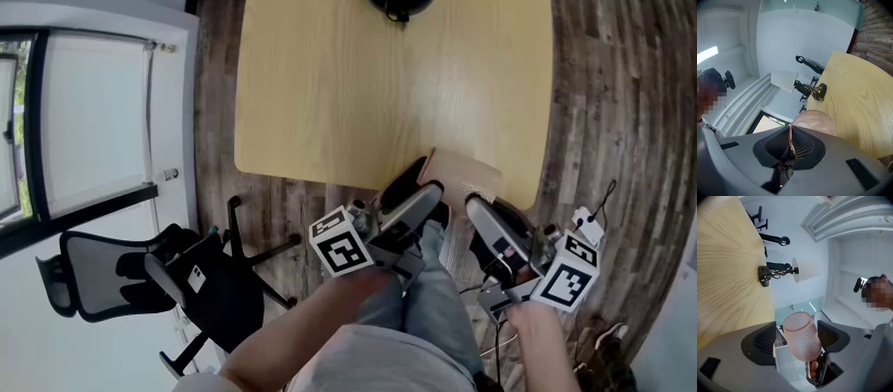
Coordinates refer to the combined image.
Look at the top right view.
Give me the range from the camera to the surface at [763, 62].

About 151.8 cm.

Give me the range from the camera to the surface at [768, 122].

About 163.1 cm.

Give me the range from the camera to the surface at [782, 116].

About 143.1 cm.

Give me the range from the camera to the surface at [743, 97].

About 110.4 cm.

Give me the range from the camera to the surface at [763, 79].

About 152.7 cm.

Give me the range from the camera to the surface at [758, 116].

About 146.6 cm.

